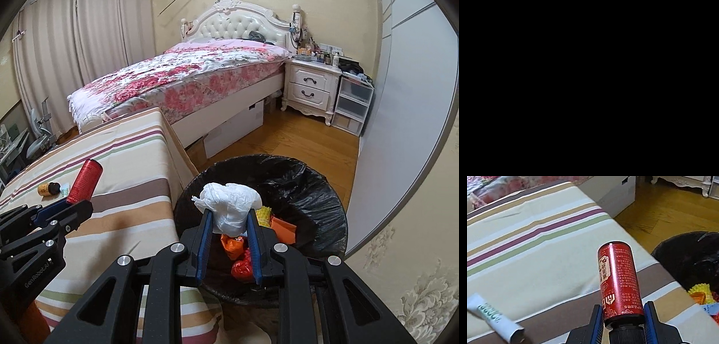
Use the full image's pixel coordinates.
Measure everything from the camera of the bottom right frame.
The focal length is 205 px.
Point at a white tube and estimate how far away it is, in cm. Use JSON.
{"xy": [496, 318], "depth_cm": 14.9}
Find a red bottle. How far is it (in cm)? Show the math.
Pixel: (619, 285)
Endpoints: (601, 302), (640, 296)
Size in the image = sqrt((640 - 601)^2 + (302 - 296)^2) = 39 px
Physical size: about 2.2 cm
Depth = focal length * physical size / size in the image = 205 * 2.2 / 39 = 11.6 cm
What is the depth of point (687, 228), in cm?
132.9
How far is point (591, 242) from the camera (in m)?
0.239
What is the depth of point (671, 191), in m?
1.702
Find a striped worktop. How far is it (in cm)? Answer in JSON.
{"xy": [514, 253], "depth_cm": 22.7}
